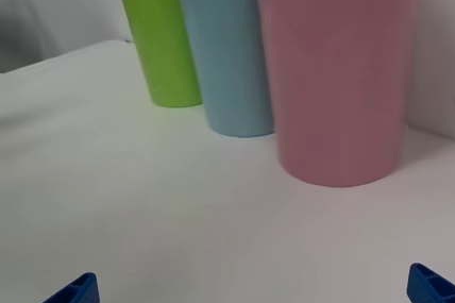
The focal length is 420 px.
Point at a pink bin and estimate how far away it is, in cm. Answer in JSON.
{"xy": [337, 47], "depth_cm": 38.0}
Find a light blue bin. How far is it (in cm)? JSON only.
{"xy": [220, 12], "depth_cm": 49.1}
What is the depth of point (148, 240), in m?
0.425
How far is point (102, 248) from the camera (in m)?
0.422
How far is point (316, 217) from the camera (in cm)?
42.5
